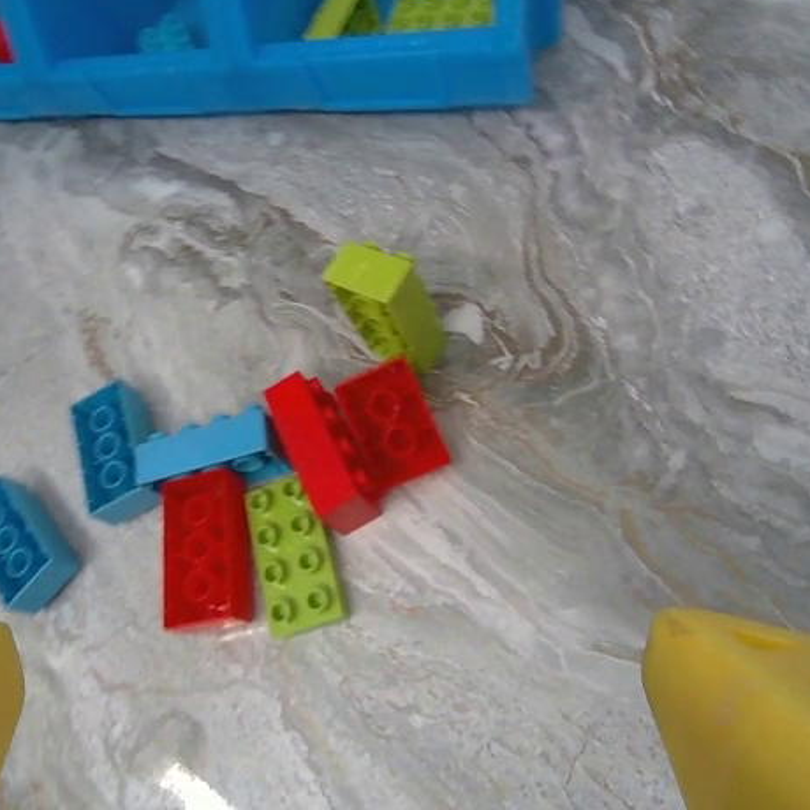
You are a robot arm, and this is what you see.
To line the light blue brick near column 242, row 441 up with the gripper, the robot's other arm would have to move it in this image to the right.
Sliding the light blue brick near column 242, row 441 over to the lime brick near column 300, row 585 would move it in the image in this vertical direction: down.
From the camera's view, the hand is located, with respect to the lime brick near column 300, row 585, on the right.
